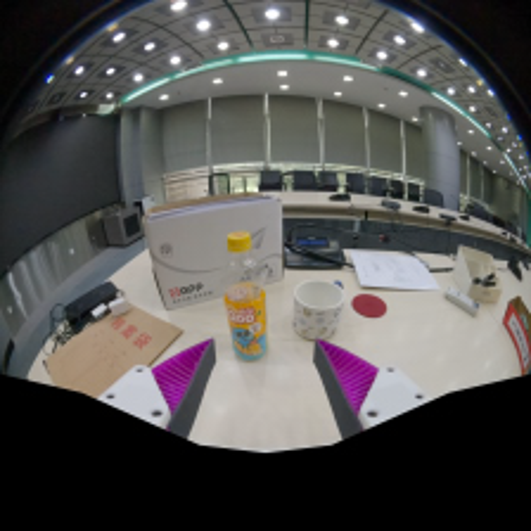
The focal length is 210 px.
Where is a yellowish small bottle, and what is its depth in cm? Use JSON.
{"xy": [245, 280], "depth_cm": 26.8}
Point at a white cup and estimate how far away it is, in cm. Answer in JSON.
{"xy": [309, 309], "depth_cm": 33.4}
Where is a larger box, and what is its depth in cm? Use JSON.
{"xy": [186, 240], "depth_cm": 40.1}
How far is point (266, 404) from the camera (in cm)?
25.1
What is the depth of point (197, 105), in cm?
373.0
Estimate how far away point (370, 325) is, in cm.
38.2
